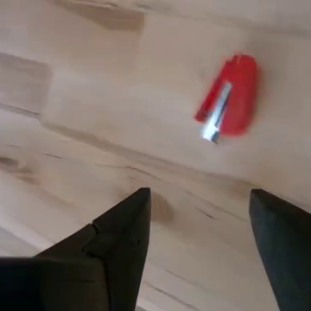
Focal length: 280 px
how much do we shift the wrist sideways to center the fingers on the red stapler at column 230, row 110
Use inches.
right: 0.6 inches
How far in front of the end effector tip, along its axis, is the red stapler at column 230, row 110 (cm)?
4.4 centimetres
